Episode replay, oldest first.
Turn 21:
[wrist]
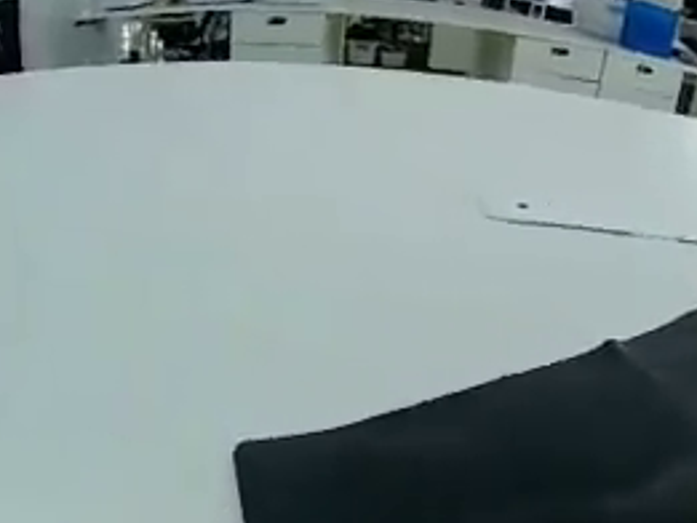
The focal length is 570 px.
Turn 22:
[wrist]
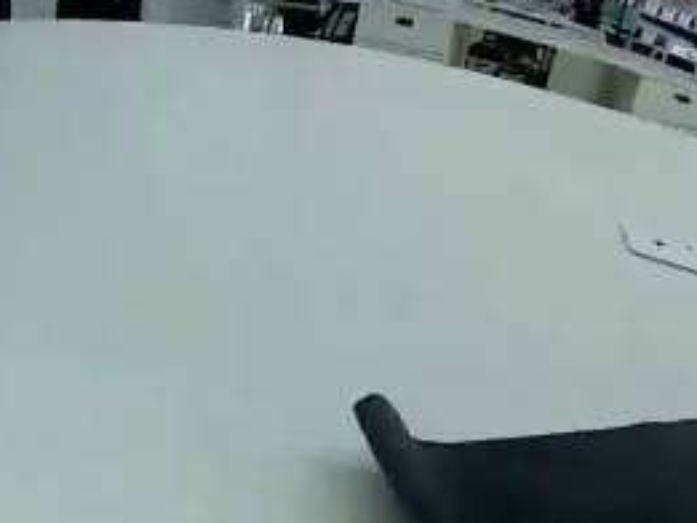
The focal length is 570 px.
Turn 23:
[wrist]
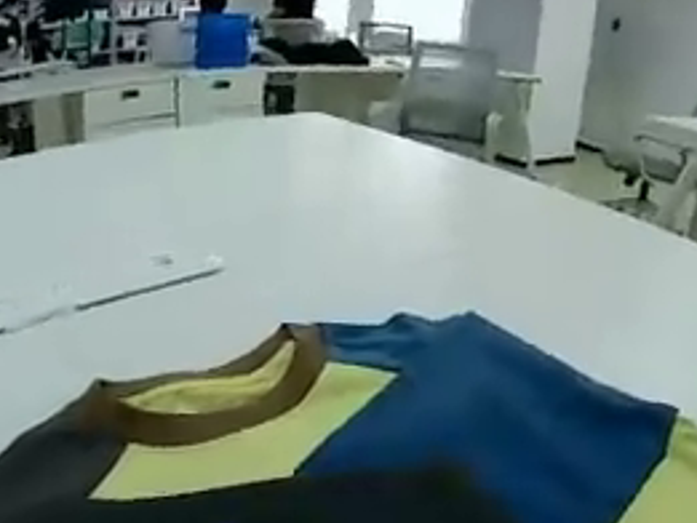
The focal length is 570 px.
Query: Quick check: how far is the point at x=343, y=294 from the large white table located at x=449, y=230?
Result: Around 16.6 cm, point to point.
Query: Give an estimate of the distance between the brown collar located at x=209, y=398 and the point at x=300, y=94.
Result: Best guess: 339.7 cm.
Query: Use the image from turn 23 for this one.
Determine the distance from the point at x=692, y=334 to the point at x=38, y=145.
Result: roughly 465.1 cm
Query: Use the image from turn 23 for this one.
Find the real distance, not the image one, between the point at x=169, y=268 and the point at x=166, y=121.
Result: Best guess: 193.1 cm.
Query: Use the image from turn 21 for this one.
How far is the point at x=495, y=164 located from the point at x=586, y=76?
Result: About 190.0 cm, straight-line.
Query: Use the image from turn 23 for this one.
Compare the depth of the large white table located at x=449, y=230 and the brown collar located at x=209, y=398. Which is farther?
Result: Farther: the large white table
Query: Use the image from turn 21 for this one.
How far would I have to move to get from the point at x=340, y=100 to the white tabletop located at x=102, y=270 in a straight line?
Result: I'd say 48.0 cm.
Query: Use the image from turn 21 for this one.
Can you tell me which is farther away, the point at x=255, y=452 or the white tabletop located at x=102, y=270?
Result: It would be the white tabletop located at x=102, y=270.
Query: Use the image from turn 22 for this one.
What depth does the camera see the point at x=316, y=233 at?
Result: Looks like 33.7 cm.
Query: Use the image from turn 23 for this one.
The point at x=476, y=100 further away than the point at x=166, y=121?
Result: yes
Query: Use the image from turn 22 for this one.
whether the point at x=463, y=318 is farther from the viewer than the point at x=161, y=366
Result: yes
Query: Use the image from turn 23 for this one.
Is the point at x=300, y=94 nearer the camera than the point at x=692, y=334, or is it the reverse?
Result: The point at x=692, y=334 is nearer.
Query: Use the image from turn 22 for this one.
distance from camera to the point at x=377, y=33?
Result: It's about 203.8 cm away.
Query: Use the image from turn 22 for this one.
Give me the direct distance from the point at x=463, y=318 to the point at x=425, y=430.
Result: Estimated: 8.3 cm.
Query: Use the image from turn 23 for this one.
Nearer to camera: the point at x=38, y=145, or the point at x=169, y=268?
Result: The point at x=169, y=268 is closer to the camera.
